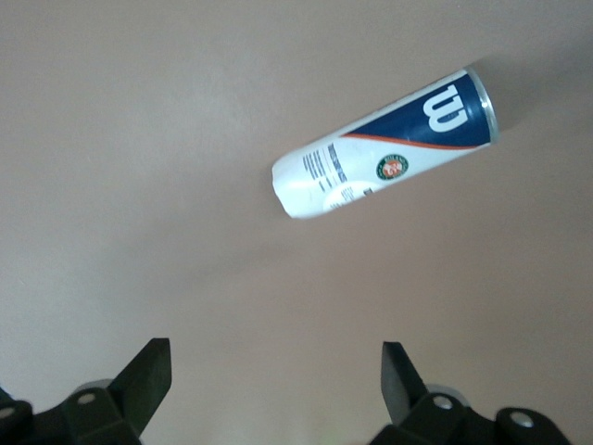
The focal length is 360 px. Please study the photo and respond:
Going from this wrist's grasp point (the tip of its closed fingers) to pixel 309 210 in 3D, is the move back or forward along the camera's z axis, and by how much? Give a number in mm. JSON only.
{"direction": "forward", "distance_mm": 211}

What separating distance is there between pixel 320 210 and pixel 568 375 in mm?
419

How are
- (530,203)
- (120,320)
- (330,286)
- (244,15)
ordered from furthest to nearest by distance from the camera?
(120,320), (330,286), (530,203), (244,15)

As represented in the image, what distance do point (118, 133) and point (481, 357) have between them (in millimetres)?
566

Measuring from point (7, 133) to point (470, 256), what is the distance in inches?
24.28

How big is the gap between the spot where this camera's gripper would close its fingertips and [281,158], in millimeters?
260

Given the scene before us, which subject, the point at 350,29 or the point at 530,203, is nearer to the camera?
the point at 350,29

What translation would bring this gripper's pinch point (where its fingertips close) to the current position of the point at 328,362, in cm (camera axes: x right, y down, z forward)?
(5.5, 14.6, 38.4)

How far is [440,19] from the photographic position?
1.113 feet

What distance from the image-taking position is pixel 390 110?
33.4cm

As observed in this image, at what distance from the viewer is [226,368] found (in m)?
0.593

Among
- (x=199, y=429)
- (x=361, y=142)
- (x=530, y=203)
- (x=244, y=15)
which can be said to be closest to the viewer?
(x=361, y=142)

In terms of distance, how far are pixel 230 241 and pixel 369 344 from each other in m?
0.248

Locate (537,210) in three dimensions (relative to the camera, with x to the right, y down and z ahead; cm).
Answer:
(26.7, -1.7, 39.9)

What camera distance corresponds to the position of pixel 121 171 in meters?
0.467

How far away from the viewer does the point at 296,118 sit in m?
0.401

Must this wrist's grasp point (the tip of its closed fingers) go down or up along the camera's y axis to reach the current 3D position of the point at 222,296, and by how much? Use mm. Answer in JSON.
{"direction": "down", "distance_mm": 40}

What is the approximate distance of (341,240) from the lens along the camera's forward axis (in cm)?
45.6

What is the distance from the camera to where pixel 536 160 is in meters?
0.377

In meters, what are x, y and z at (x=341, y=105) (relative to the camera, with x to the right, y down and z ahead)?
(0.045, -0.131, 0.387)

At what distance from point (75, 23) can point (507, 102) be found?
0.472 metres

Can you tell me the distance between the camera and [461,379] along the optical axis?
20.37 inches

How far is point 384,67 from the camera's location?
36.5 cm

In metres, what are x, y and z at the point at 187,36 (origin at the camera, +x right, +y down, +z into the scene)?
(-0.120, -0.204, 0.383)

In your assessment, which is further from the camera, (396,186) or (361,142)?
(396,186)

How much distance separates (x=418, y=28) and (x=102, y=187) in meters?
0.430
